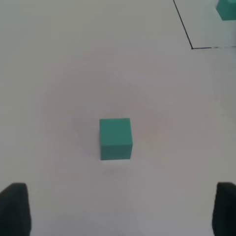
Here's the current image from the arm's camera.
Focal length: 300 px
sensor-to-spot at 33,156 distance: 14.1 inches
depth of the spot at 29,158: 14.0 inches
farther object (the spot at 51,172 | the spot at 121,28): the spot at 121,28
the spot at 58,55 to the spot at 93,15 straight line: 4.5 inches
est. distance the spot at 51,172 to the spot at 53,27: 10.5 inches
